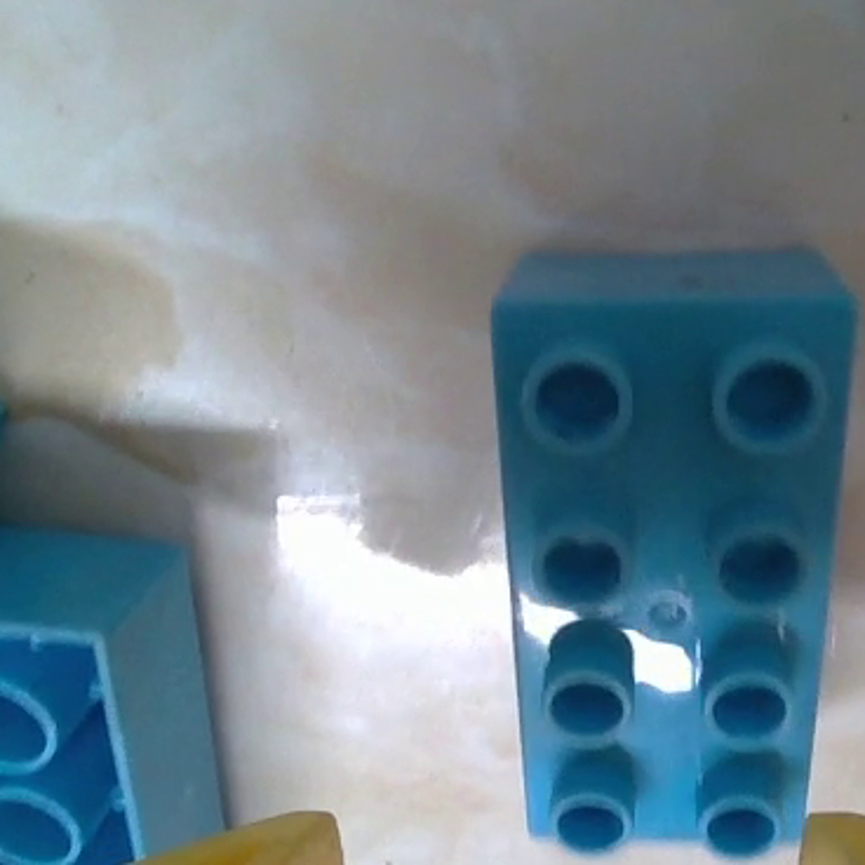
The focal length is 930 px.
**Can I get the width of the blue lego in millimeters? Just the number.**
31

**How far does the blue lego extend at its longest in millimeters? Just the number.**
65

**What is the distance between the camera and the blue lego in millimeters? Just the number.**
88

